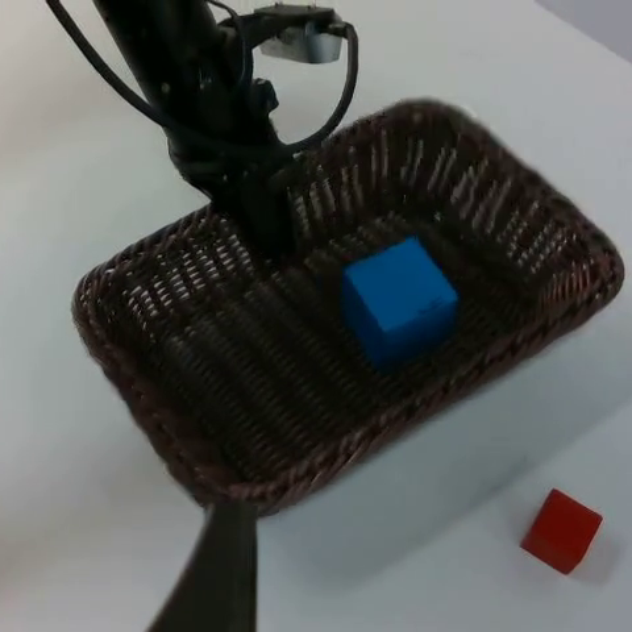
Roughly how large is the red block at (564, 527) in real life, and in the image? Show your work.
Actual span ≈ 3.8 cm
Opposite edges: (545, 563), (578, 503)
Apparent span = √((578 - 545)² + (563 - 503)²) = 68 px
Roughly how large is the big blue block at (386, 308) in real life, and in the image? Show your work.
Actual span ≈ 6.7 cm
Opposite edges: (350, 327), (445, 279)
Apparent span = √((445 - 350)² + (327 - 279)²) = 106 px
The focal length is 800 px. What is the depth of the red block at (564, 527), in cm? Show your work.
Depth = focal length · actual span / apparent span = 800 · 3.8 / 68 = 44.7 cm
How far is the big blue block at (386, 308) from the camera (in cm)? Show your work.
Depth = focal length · actual span / apparent span = 800 · 6.7 / 106 = 50.6 cm
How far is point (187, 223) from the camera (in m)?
0.514
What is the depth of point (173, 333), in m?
0.537
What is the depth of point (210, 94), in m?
0.405
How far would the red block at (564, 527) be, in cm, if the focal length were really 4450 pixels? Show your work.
Depth = focal length · actual span / apparent span = 4450 · 3.8 / 68 = 248.7 cm
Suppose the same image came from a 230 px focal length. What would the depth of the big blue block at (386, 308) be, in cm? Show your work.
Depth = focal length · actual span / apparent span = 230 · 6.7 / 106 = 14.5 cm
